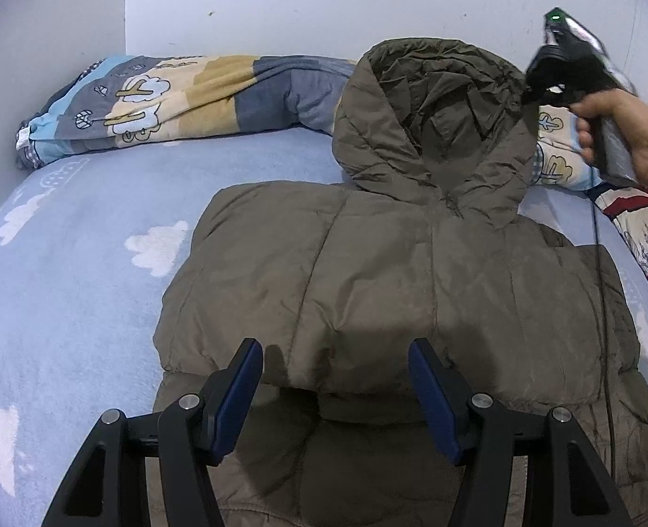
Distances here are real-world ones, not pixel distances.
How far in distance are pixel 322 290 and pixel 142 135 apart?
0.513m

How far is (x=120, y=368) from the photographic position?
0.180 metres

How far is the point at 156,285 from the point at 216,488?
0.190 meters

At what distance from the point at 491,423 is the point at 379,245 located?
13.6 cm

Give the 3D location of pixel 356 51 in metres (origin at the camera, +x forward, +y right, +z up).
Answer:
(0.724, 0.093, 0.665)

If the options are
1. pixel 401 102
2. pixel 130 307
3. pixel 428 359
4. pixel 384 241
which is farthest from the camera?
pixel 401 102

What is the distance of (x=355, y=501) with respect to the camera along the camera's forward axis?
0.379ft

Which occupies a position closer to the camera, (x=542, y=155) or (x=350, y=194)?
(x=350, y=194)

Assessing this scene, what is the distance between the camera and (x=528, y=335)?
15.0 centimetres

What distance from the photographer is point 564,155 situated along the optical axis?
428mm

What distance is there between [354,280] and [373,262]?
0.019m

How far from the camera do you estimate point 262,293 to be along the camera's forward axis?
16.0 cm

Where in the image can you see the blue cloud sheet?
(71,245)

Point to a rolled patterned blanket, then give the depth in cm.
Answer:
[188,95], 41.0 cm

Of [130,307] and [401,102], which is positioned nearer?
[130,307]

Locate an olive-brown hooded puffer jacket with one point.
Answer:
(385, 292)

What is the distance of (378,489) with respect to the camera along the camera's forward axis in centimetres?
12.0

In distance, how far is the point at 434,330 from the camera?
14.2 cm

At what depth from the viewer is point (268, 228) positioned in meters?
0.198

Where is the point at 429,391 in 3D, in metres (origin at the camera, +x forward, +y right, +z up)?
(0.086, 0.035, -0.043)
